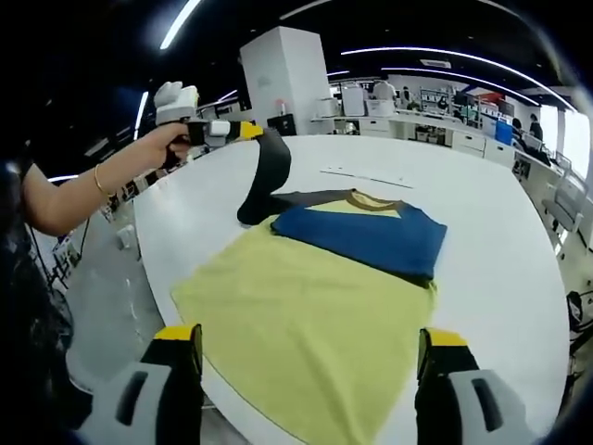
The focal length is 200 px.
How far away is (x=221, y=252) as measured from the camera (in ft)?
1.162

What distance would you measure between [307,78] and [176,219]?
295.2 centimetres

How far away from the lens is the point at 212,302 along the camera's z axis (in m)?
0.262

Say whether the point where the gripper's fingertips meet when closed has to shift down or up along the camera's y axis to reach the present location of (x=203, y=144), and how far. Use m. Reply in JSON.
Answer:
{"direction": "up", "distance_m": 0.198}

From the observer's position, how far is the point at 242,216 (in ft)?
1.432

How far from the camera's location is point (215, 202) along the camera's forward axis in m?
0.562

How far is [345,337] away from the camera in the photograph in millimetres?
196

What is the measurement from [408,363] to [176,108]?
1.403 feet

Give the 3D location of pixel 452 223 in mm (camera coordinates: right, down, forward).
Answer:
(290, -28, 309)

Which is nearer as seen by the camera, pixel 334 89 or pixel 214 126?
pixel 214 126

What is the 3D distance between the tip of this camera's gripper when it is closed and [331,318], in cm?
10.2

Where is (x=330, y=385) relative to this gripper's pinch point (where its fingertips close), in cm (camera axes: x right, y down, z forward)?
(1.3, 9.2, 2.7)

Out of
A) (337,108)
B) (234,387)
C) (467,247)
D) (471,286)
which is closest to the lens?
(234,387)

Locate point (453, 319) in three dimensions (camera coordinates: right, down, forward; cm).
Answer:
(18.1, 10.0, 17.5)

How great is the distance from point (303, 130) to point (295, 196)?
2546 millimetres

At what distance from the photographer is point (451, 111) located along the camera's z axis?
3686 millimetres

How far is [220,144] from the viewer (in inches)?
9.80

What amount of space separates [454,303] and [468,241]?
148 mm

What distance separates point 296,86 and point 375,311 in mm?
2994

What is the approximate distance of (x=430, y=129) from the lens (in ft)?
11.109

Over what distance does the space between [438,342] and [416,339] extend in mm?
128

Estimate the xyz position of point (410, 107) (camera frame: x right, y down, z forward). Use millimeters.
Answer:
(2679, -3351, 3648)

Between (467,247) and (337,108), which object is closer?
(467,247)

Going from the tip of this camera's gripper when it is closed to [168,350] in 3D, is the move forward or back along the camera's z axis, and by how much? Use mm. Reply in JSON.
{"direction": "back", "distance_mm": 64}

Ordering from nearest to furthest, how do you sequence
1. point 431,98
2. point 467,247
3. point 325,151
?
point 467,247
point 325,151
point 431,98

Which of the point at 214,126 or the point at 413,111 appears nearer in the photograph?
the point at 214,126

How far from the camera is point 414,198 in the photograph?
0.398m
